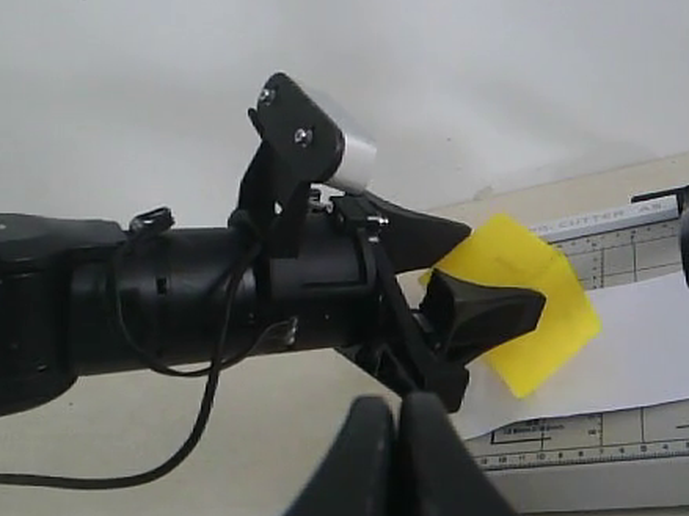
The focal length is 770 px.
Question: Give me the depth of the point at (637, 455).
Answer: 359 millimetres

Question: how far away is the point at (162, 268) from the point at (488, 71)
Answer: 429 millimetres

Question: Depth estimate for the point at (488, 71), please.
Answer: 648 millimetres

Question: Which of the two, the point at (182, 35) or the point at (363, 356), is further from the camera?
Answer: the point at (182, 35)

